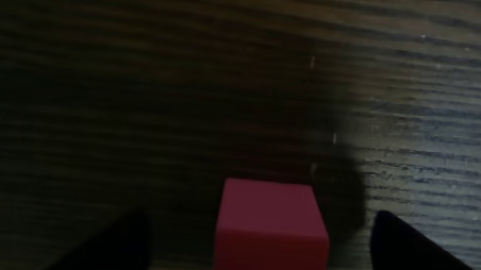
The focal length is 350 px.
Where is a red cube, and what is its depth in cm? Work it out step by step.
Position in the image: (270, 234)
Opposite edges: (216, 235), (328, 243)
Span in pixels = √((328 − 216)² + (243 − 235)²) = 112 px
True span ≈ 2.4 cm
Distance = focal length × true span ÷ span in pixels = 350 × 2.4 ÷ 112 = 7.5 cm
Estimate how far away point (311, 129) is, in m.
0.10
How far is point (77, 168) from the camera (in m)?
0.10
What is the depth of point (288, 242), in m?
0.08
